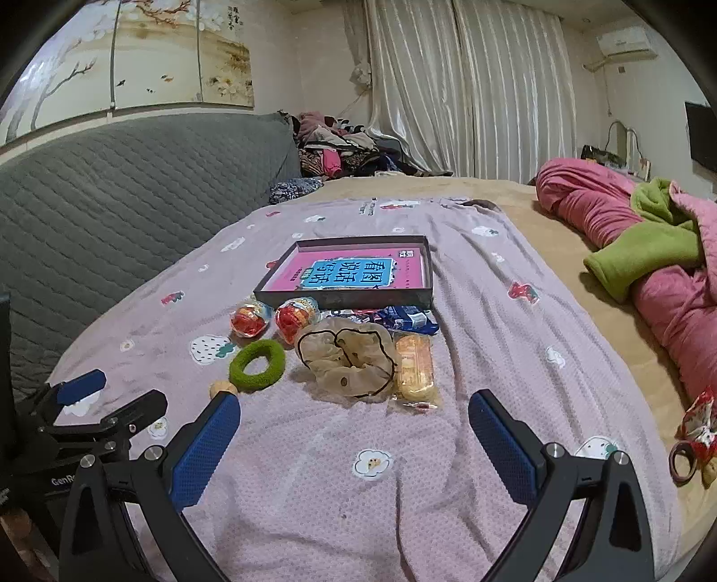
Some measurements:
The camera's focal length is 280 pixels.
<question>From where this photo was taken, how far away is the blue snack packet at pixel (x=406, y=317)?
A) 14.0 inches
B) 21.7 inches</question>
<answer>A) 14.0 inches</answer>
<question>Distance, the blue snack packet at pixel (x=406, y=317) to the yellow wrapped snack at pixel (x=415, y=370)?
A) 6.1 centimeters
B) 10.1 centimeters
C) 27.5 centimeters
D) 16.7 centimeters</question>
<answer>B) 10.1 centimeters</answer>
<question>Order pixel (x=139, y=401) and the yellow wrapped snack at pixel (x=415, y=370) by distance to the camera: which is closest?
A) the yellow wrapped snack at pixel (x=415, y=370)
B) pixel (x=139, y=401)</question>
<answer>B) pixel (x=139, y=401)</answer>
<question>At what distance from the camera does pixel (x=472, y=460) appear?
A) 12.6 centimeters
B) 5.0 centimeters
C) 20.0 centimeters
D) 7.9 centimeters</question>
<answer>C) 20.0 centimeters</answer>
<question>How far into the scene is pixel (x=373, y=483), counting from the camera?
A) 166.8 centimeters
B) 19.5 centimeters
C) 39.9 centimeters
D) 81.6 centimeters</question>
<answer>B) 19.5 centimeters</answer>
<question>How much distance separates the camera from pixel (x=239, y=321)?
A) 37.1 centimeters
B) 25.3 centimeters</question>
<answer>A) 37.1 centimeters</answer>
